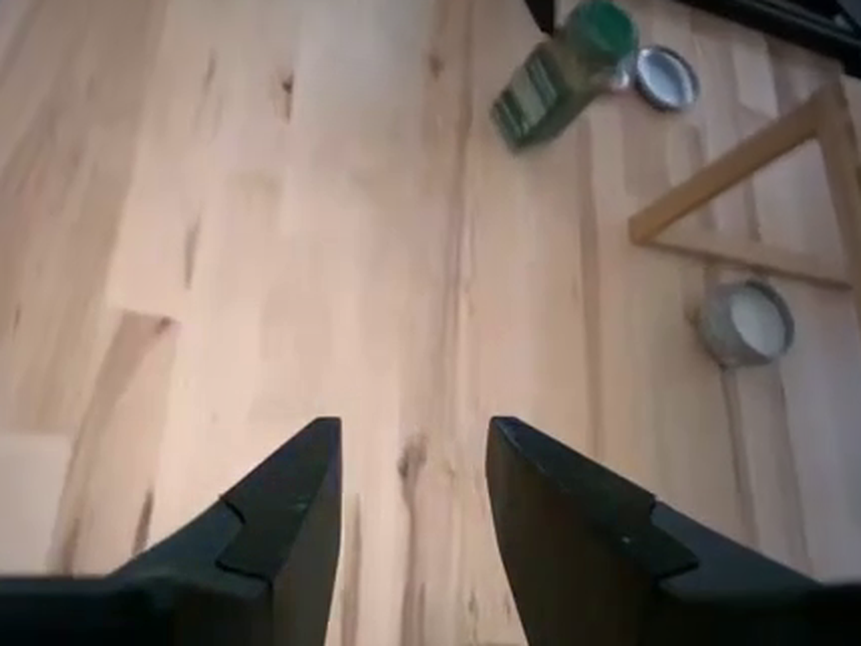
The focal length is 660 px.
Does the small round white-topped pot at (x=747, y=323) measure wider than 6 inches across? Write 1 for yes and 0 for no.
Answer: 0
